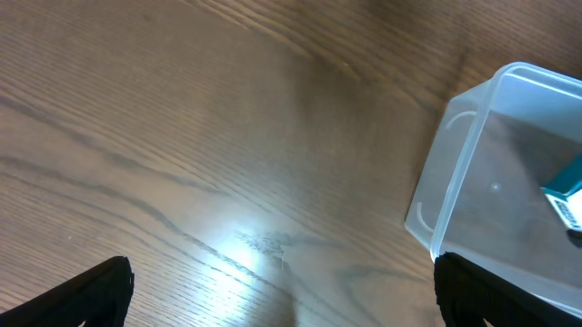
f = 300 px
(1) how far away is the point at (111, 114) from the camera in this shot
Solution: 34 cm
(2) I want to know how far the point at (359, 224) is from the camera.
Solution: 34 cm
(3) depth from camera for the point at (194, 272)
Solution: 34 cm
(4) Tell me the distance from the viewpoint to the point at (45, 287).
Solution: 34 cm
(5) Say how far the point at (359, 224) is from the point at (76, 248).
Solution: 33 cm
